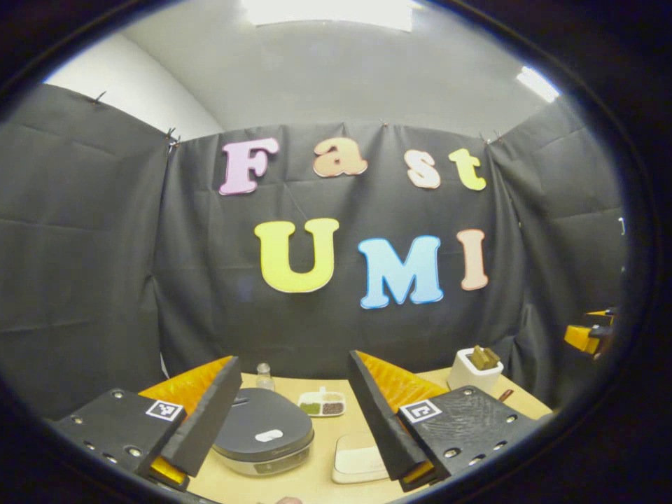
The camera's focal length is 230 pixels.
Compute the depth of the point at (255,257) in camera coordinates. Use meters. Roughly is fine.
0.94 meters
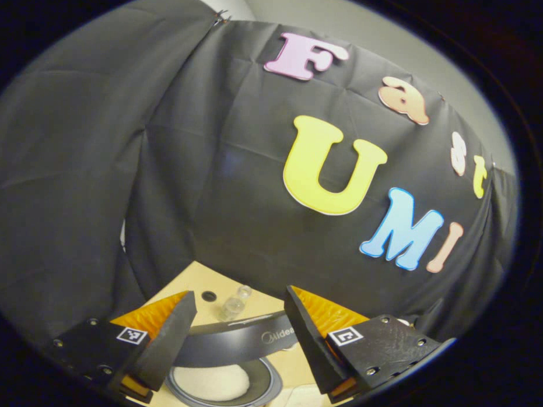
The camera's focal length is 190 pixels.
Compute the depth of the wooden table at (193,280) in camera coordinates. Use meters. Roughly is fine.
0.65 meters
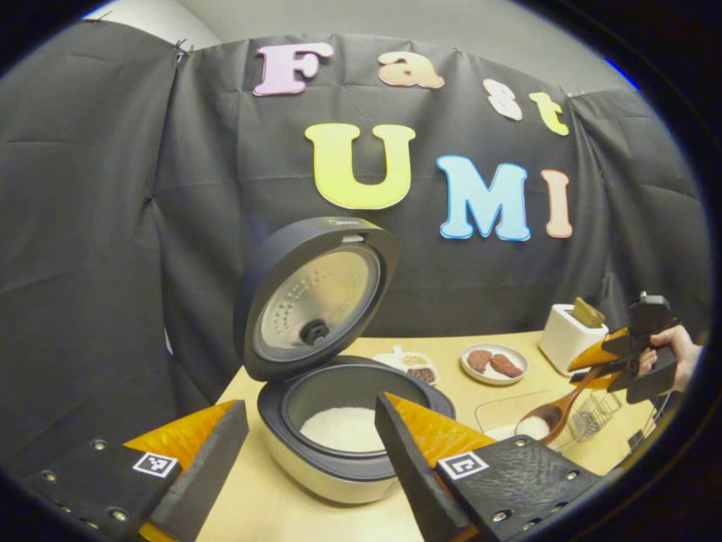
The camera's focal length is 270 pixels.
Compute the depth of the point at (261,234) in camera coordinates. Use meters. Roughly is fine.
0.85 meters
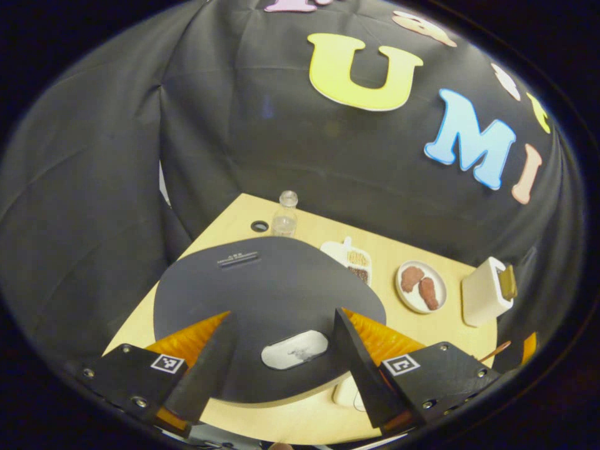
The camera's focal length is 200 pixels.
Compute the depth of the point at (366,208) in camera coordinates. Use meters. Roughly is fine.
0.73 meters
